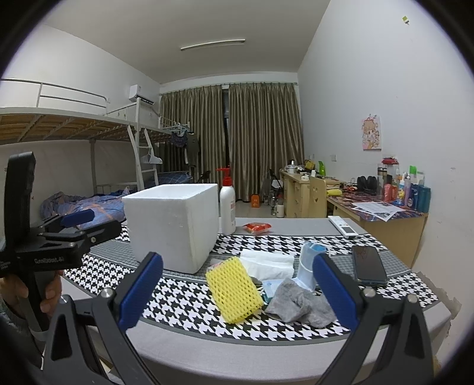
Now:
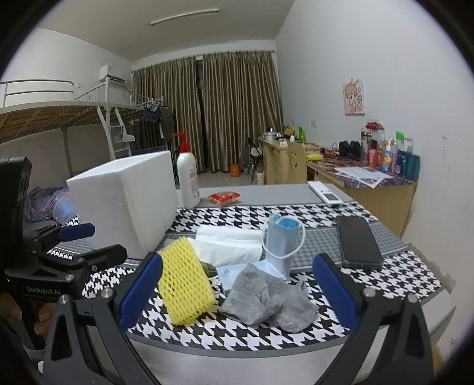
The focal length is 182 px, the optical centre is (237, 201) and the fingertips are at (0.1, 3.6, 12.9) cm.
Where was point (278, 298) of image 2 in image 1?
[309, 302]
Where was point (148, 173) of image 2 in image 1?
[204, 201]
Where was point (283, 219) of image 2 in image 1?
[315, 245]
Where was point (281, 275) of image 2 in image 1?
[309, 288]
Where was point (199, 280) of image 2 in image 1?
[249, 288]
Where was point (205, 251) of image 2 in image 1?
[251, 268]
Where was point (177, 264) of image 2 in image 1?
[229, 276]
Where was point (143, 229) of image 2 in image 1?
[196, 249]
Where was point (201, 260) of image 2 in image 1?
[249, 275]
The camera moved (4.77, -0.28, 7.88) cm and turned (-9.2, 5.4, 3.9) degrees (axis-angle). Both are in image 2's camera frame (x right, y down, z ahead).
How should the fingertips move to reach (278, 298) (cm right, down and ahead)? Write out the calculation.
In image 1: (309, 302)
Lens distortion: too large to triangulate
Depth by eye ≈ 17.4 cm
Right of the camera ≈ 4.4 cm
Down from the camera ≈ 10.5 cm
From the fingertips = (right, down, depth) - fingertips = (4.4, 10.5, 17.4) - (0.1, 3.6, 12.9) = (4.3, 6.9, 4.5) cm
Between the fingers? no
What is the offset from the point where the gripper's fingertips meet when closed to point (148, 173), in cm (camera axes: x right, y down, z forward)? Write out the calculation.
In image 1: (204, 201)
Lens distortion: too large to triangulate
Depth by eye ≈ 28.7 cm
Right of the camera ≈ -15.4 cm
Down from the camera ≈ -5.0 cm
From the fingertips = (right, down, depth) - fingertips = (-15.4, -5.0, 28.7) - (0.1, 3.6, 12.9) = (-15.5, -8.6, 15.8) cm
Between the fingers? no
